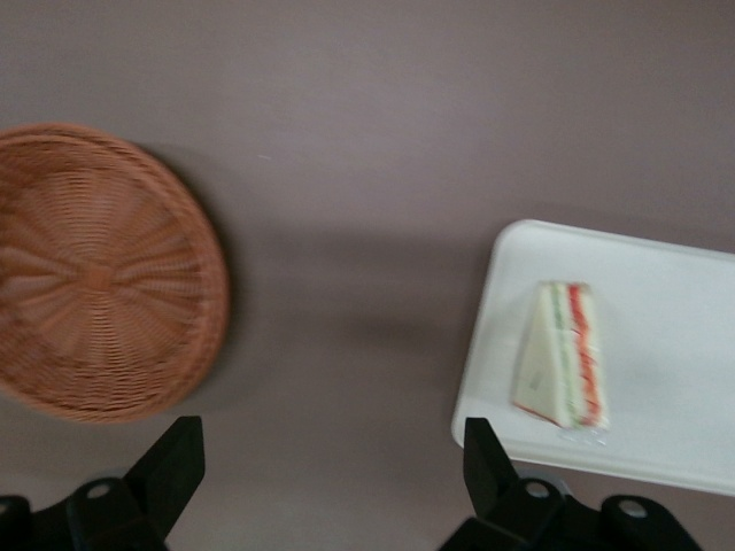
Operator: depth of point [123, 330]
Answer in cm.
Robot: 47.2 cm
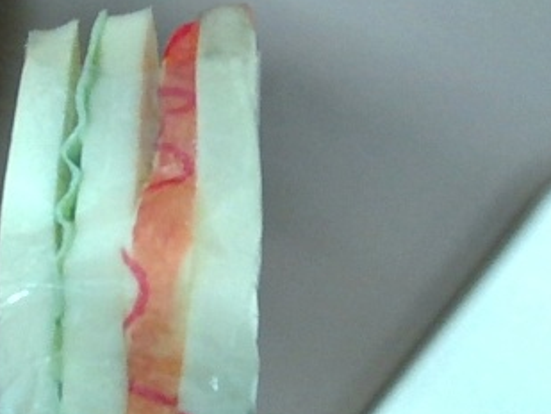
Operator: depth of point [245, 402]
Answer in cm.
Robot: 11.4 cm
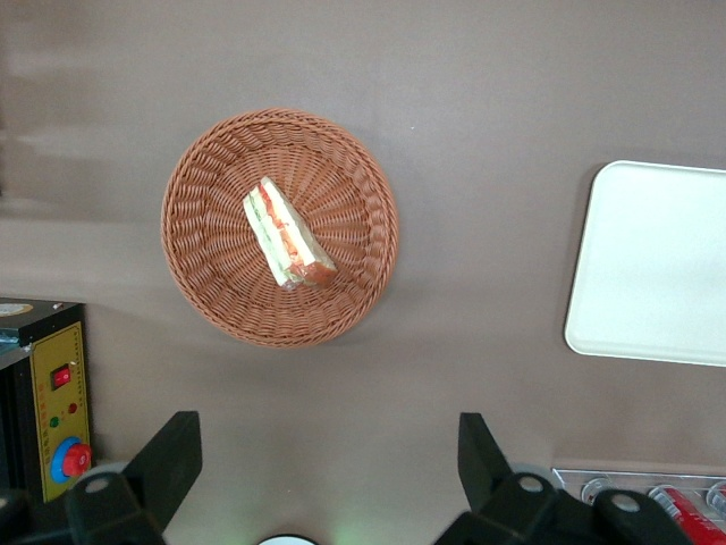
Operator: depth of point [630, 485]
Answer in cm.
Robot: 66.5 cm
